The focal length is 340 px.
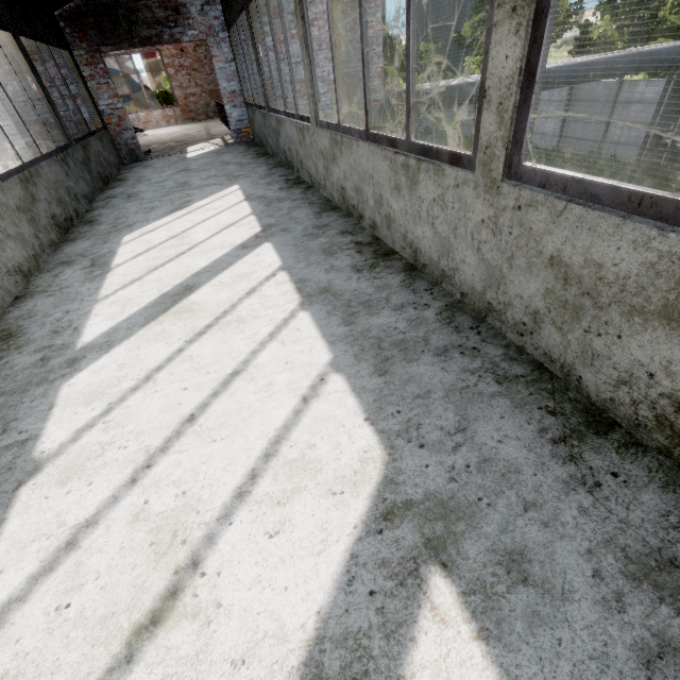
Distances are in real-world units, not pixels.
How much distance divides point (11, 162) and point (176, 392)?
33.4 feet

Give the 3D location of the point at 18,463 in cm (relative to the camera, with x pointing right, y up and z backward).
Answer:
(-159, -61, -169)

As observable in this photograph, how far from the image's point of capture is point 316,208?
423cm

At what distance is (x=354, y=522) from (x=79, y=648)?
3.13ft

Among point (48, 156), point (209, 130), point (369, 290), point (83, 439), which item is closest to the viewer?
point (83, 439)

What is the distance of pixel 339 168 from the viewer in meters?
3.78

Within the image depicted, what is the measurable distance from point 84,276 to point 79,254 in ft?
2.57

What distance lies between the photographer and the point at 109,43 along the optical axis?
7.63 meters

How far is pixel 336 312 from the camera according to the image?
7.84 feet

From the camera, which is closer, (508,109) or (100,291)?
(508,109)

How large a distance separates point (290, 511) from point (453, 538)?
0.61 m

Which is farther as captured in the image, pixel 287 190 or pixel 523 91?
pixel 287 190

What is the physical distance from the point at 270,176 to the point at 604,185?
18.2 ft

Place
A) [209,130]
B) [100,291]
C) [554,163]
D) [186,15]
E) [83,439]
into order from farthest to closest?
[554,163] > [209,130] > [186,15] > [100,291] > [83,439]

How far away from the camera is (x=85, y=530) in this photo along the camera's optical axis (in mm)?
1381

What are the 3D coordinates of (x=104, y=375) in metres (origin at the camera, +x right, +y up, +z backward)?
(-1.49, -0.22, -2.15)

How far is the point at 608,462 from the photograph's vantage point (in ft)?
4.42

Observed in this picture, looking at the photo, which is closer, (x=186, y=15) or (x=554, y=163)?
(x=186, y=15)

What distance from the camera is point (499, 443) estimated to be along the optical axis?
1.47 meters

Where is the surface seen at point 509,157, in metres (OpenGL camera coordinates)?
(0.81, 0.87, -1.63)

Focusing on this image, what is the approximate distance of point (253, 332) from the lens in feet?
7.64

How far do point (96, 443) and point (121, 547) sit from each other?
636 millimetres

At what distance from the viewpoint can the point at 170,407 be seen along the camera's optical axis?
6.12ft
